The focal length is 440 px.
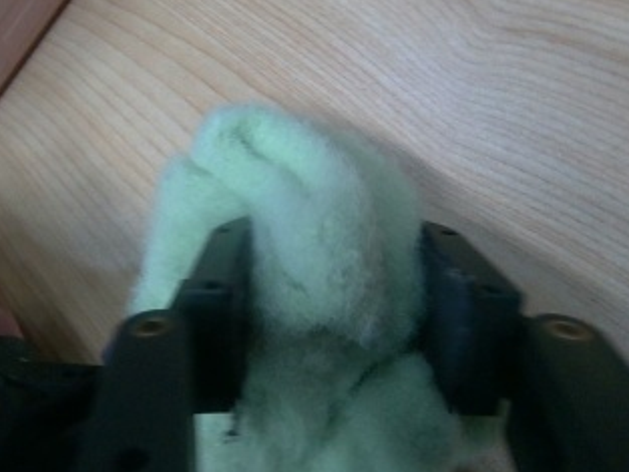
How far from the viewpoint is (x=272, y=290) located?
0.088m

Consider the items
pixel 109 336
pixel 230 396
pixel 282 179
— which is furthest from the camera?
pixel 109 336

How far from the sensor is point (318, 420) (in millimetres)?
86

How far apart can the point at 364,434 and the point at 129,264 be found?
9.9 cm

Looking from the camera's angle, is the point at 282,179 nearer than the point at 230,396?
No

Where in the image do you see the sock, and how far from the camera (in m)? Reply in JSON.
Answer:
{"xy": [306, 227], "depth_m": 0.089}

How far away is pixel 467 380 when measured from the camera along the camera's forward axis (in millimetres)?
73

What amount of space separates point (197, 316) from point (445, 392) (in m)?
0.045

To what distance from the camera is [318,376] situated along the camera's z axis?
0.086m

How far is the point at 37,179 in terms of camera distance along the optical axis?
6.71 inches

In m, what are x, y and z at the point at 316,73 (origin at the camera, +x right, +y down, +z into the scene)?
(0.000, -0.050, 0.135)

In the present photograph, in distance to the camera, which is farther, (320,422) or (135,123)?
(135,123)

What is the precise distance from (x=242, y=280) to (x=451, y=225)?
0.176ft

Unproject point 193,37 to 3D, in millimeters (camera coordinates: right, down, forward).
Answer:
(-44, -73, 156)

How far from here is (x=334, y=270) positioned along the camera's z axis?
86mm

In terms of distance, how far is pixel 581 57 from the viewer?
11.0 cm

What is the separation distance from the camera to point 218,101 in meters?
0.146

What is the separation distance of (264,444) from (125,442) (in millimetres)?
41
